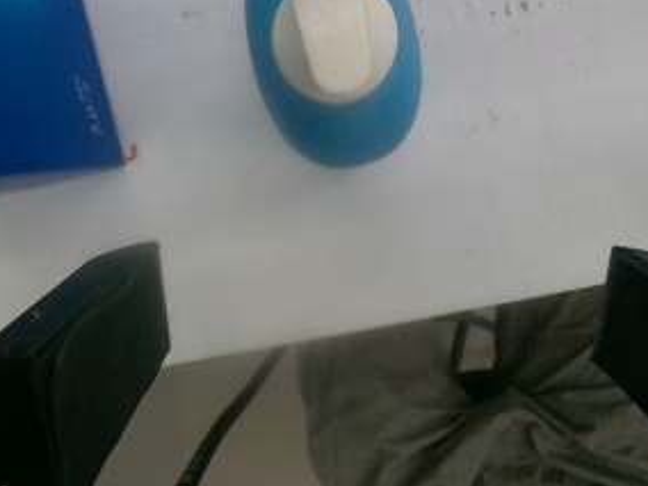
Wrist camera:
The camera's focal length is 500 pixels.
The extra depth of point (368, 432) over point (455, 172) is 150 mm.
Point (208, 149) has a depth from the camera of 316 mm.
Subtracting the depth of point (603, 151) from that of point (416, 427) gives 157 mm.
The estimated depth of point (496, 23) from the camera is 298 mm.
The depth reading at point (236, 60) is 306 mm.
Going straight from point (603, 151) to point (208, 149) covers 252 mm.
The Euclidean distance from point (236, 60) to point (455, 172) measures 156 mm.
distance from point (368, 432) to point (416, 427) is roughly 46 mm
